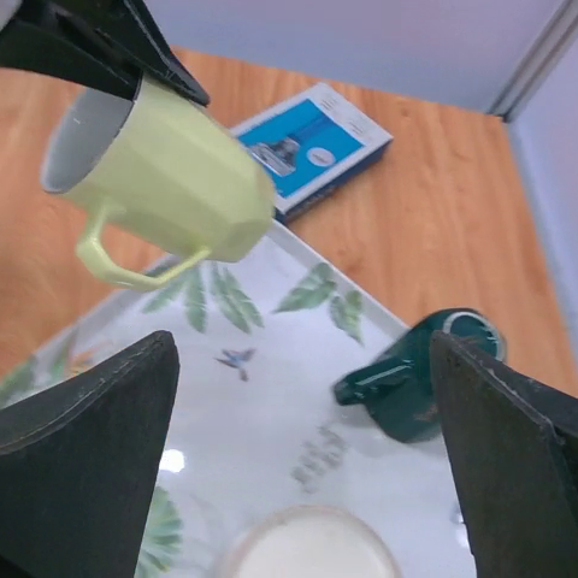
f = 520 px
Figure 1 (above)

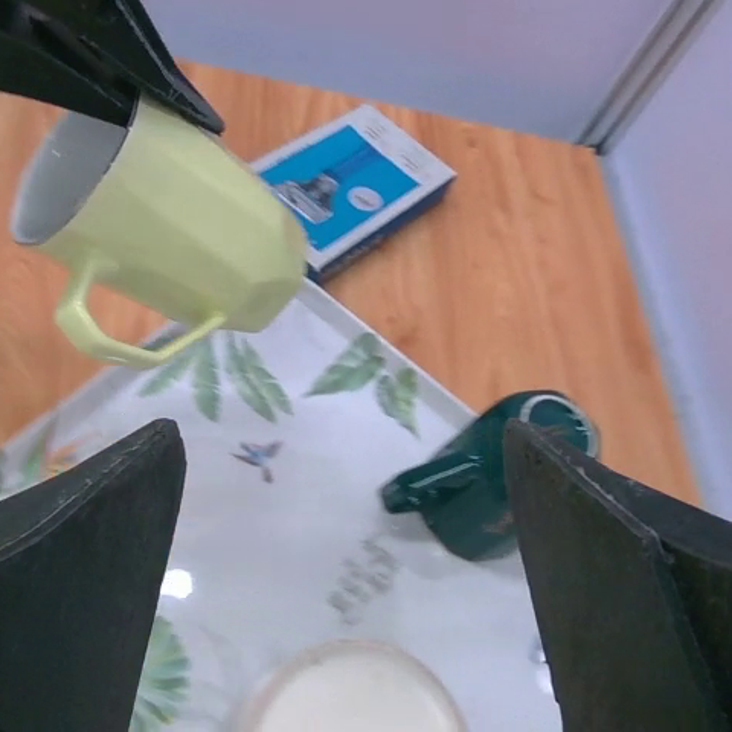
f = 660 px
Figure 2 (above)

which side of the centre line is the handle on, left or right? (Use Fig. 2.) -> left
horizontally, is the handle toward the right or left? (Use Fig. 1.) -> left
